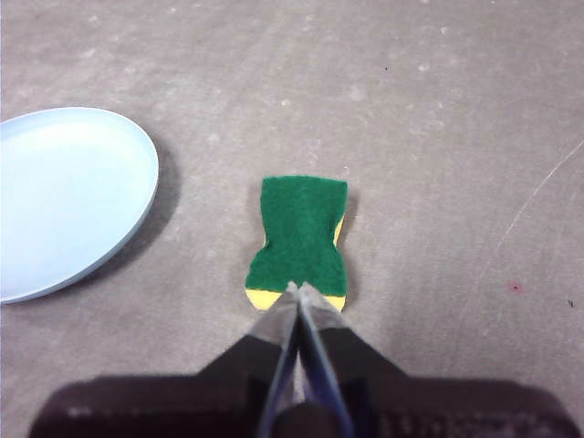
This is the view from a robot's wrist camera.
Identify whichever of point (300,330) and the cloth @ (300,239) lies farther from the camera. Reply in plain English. Looking at point (300,330) and the cloth @ (300,239), the one further back is the cloth @ (300,239).
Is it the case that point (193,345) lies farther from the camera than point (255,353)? yes
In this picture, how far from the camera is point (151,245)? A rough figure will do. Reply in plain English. Point (151,245) is at a depth of 327mm.
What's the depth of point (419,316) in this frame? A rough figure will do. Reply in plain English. Seen from the camera, point (419,316) lies at a depth of 288mm.
